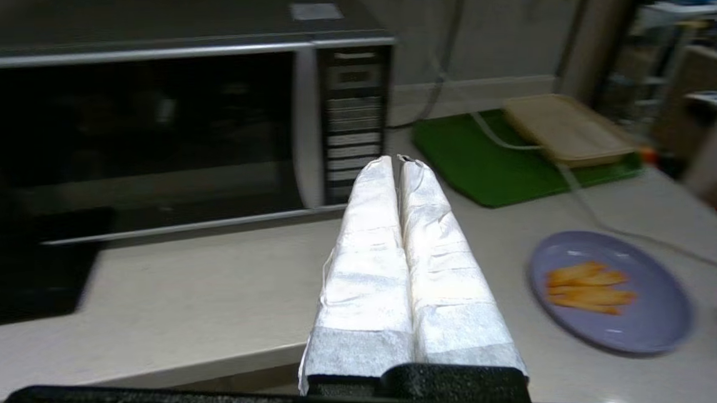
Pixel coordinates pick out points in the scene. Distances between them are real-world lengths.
As the crow flies, point 103,365 to point 527,293 is 532 mm.
Along the camera's viewing axis, point 103,365 is 470 mm out.
Measured point to point, point 0,362 and point 289,348 are 345 mm apart.
The vector from point 430,136 to point 607,322 has a length of 440 mm.
